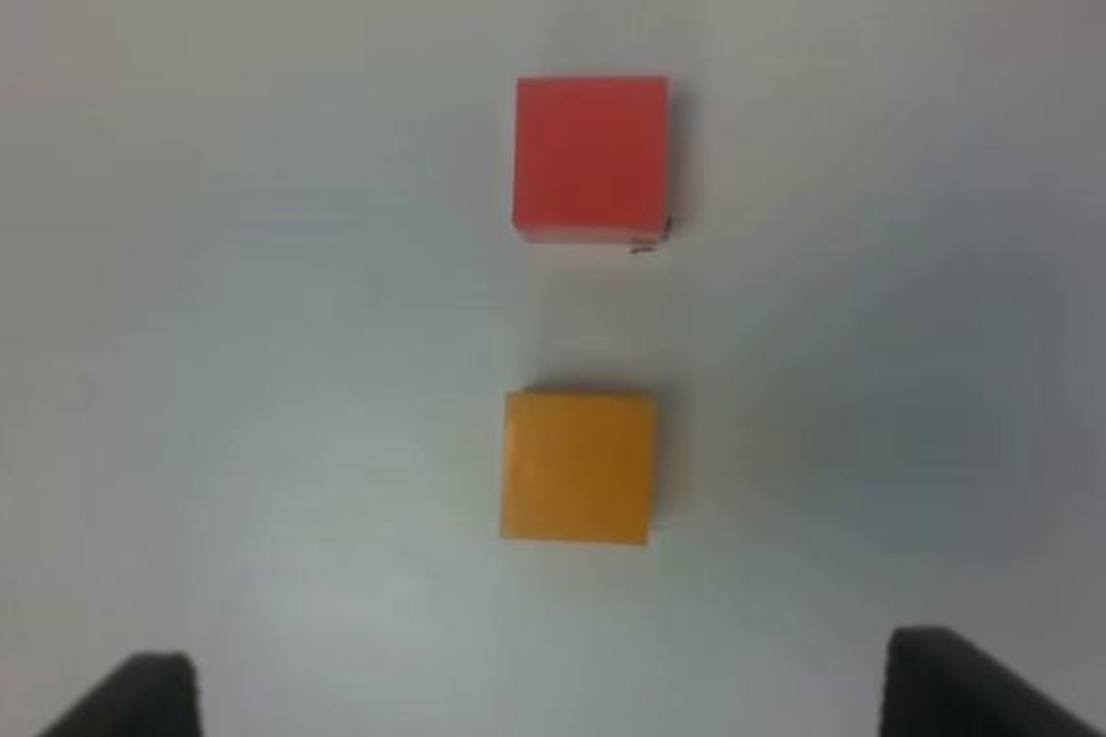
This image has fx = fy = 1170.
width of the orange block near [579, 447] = 4.0 cm
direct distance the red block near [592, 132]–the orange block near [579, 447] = 8.5 cm
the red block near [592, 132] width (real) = 4.1 cm
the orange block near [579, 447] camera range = 32.0 cm
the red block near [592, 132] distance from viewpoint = 31.9 cm
